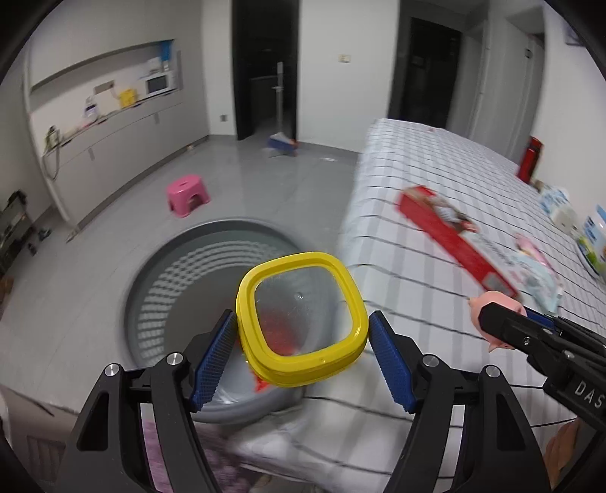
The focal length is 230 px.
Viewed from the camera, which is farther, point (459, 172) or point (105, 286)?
point (105, 286)

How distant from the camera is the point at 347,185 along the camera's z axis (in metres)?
1.834

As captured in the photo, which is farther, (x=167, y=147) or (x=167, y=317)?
(x=167, y=147)

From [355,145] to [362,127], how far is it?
22.8 cm

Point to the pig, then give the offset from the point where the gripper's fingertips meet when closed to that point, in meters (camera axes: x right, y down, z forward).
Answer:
(497,298), offset (0.120, -0.007, -0.025)

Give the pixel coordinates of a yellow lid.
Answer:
(302, 317)

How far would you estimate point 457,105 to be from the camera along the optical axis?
2167 millimetres

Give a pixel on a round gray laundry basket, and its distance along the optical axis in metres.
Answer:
[166,287], 0.306 metres

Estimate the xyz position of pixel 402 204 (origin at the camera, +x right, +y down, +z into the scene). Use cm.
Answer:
(13.6, -6.9, 29.8)

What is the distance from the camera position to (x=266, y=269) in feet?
0.399

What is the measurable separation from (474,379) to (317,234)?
4.427 ft

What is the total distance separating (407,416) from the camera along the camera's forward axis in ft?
0.443

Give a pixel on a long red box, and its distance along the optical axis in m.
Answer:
(455, 235), 0.240 m

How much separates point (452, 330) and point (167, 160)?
2857mm

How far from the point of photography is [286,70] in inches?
75.21

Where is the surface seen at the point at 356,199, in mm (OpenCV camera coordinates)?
(90, -95, 388)

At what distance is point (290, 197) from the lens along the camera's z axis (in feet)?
5.473

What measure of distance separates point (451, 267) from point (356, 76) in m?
2.199

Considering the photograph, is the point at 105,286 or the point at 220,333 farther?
the point at 105,286

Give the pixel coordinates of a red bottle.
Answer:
[530, 160]

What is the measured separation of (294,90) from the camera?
1.948 meters

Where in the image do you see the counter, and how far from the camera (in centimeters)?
[391, 253], 25.7 centimeters

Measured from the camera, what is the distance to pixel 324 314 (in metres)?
0.219
